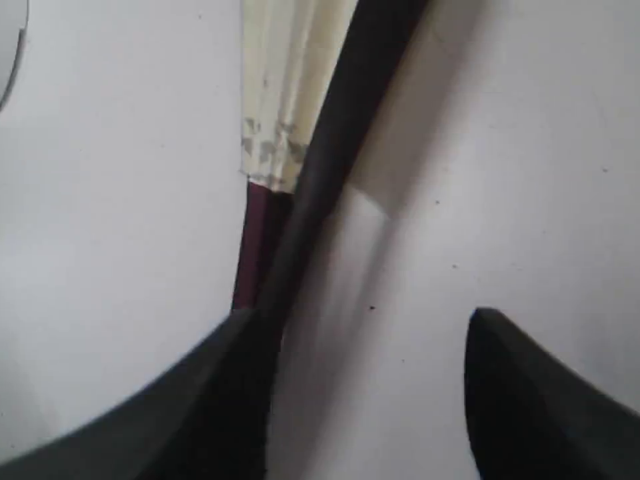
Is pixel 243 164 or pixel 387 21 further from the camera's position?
pixel 243 164

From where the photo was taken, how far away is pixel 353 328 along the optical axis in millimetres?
197

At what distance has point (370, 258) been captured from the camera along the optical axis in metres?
0.190

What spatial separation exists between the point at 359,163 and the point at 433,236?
0.117ft

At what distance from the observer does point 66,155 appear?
328 millimetres

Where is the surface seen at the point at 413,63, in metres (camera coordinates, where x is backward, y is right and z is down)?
(-0.173, 0.027, -0.052)

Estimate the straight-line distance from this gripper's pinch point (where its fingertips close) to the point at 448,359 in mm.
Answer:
59

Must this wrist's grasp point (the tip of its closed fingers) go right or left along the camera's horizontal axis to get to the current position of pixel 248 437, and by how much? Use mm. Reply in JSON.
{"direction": "left", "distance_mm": 20}

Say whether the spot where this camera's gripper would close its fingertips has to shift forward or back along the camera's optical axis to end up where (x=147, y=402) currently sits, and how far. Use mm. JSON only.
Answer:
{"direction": "back", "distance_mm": 39}

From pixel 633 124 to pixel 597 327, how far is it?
0.049 m

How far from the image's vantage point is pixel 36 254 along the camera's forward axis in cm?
36.0

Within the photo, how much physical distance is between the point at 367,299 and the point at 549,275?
2.38 inches

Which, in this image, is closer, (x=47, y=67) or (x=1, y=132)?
(x=47, y=67)

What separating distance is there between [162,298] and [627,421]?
8.90 inches

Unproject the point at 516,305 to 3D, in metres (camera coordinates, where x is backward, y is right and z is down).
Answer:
(-0.157, 0.051, 0.017)

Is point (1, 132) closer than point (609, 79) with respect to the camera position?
No

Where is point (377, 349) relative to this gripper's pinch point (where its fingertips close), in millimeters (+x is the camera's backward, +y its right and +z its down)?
(-69, 10, 12)

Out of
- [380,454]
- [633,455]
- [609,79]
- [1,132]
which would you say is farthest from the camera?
[1,132]

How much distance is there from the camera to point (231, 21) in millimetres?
229

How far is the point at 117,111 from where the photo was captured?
0.290 m

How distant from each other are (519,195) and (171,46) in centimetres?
16.9

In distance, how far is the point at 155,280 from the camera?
27.6 centimetres

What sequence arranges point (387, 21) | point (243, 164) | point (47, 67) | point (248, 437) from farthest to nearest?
point (47, 67) → point (243, 164) → point (387, 21) → point (248, 437)

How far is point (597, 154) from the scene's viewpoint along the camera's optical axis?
0.140 meters

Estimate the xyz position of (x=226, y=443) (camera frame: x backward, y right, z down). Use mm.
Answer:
(-93, -14, 30)

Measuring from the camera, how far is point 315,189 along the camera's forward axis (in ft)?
0.594

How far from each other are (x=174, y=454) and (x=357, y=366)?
0.431ft
